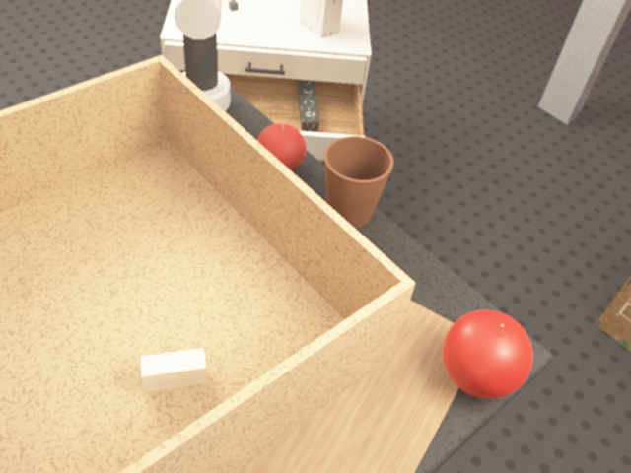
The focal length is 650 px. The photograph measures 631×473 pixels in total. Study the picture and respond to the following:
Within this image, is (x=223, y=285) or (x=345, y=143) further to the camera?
(x=345, y=143)

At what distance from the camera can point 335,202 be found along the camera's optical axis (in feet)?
2.348

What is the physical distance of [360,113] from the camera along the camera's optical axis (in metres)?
1.644

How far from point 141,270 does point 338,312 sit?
20.9 centimetres

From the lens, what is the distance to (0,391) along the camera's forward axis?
1.870 feet

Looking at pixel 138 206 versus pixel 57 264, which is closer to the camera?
pixel 57 264

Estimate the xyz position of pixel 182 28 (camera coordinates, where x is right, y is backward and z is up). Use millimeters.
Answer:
(-155, -754, 243)

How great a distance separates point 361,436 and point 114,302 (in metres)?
0.274

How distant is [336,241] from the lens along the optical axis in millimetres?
596

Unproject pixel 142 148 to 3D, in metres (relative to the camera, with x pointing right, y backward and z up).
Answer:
(-0.210, -0.786, 0.107)

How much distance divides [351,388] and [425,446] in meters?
0.084

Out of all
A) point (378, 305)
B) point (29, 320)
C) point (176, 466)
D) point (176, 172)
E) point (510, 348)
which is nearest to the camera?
point (176, 466)

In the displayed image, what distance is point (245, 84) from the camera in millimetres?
1782

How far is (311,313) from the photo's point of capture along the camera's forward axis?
65.4 centimetres

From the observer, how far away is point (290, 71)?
5.454ft

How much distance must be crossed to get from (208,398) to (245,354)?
5.6 cm

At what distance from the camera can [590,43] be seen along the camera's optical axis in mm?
2020
